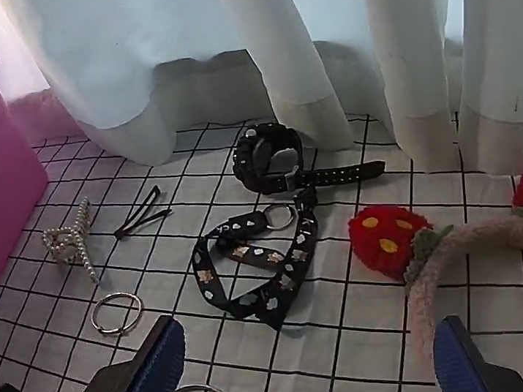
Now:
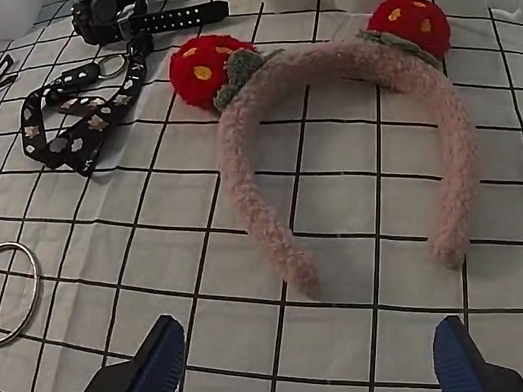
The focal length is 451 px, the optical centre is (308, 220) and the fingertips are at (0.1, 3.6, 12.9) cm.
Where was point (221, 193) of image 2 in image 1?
[410, 351]
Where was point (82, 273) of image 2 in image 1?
out of view
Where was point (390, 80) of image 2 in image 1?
out of view
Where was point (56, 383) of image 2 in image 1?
out of view
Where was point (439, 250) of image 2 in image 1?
out of view
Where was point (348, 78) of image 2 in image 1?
[500, 246]
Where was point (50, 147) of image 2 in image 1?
[239, 299]
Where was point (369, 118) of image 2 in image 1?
[520, 282]
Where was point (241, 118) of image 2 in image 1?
[429, 291]
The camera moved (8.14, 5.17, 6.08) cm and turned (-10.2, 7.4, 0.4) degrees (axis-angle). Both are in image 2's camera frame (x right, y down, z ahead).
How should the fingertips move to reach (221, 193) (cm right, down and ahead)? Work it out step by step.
Match in image 1: (410, 351)
Lens distortion: small
Corrected for the turn = (410, 351) rotated by (10.2, -7.4, -0.4) degrees = (348, 265)
Shift in x = 348 - 221 = 127 px
Pixels from centre = 348 - 308 = 40 px
Depth = (focal length * move right - pixels from centre * move ahead) / shift = (451 * 8.14 - 40 * 6.08) / 127 = (3671.14 - 243.2) / 127 = 3427.94 / 127 = 27.0 cm
Right of the camera = (x - centre x) * depth / focal length = (221 - 308) * 27.0 / 451 = -5.2 cm
Down from the camera = (y - centre y) * depth / focal length = (193 - 220) * 27.0 / 451 = -1.6 cm
Offset = (right, down, depth) - fingertips = (-5.2, -1.6, 27.0) - (0.1, 3.6, 12.9) = (-5.3, -5.2, 14.1) cm
Would closing now pinch that exact spot? no
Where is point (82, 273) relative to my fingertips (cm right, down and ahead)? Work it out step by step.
Match in image 1: out of view, so can't triangulate
Depth ~ 24.2 cm
Right of the camera ~ -13.4 cm
Down from the camera ~ 3.2 cm
Offset = (right, down, depth) - fingertips = (-13.4, 3.2, 24.2) - (0.1, 3.6, 12.9) = (-13.5, -0.4, 11.3) cm
Would closing now pinch that exact spot? no
